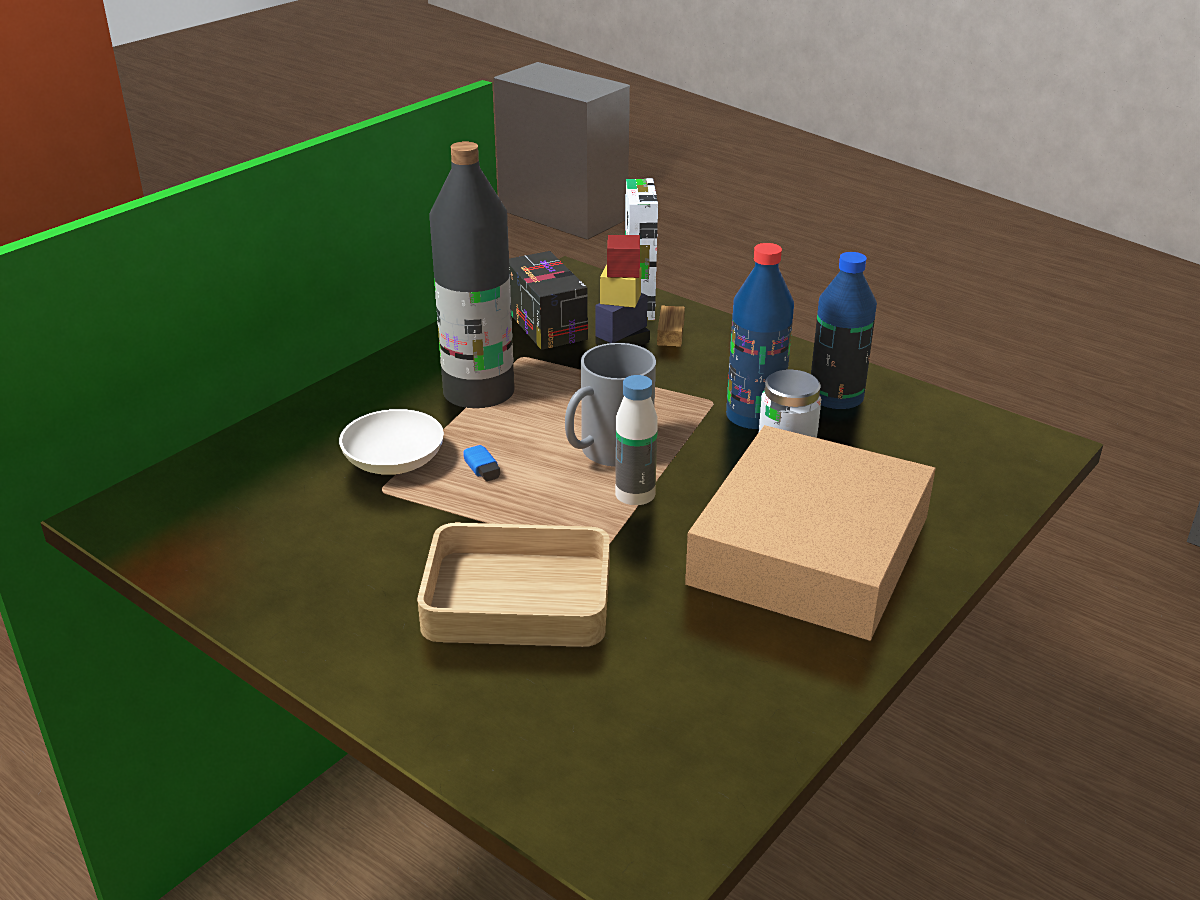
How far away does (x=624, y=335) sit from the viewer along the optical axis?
1.640 meters

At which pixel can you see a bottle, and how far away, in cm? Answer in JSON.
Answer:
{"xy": [758, 335], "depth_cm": 142.3}

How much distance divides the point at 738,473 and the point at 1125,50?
9.922ft

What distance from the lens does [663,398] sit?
1.547m

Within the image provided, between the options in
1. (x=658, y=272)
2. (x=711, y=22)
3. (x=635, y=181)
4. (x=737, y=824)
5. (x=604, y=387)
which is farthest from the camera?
(x=711, y=22)

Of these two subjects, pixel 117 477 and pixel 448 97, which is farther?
pixel 448 97

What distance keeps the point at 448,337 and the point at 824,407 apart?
459mm

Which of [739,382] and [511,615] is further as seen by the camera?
[739,382]

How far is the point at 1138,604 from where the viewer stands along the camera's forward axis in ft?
8.113

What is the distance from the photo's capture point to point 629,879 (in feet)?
3.149

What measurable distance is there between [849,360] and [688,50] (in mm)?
3851

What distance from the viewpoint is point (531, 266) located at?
168.2 centimetres

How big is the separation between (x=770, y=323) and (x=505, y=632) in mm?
482

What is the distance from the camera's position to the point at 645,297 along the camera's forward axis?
164.2 cm

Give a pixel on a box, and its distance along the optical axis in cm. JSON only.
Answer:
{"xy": [548, 300], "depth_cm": 161.5}

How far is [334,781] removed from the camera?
209.5 cm

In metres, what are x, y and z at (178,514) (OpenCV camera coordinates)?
(-0.449, 0.069, 1.348)

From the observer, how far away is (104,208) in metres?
1.981

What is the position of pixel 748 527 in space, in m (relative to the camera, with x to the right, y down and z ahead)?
(0.143, 0.075, 1.221)
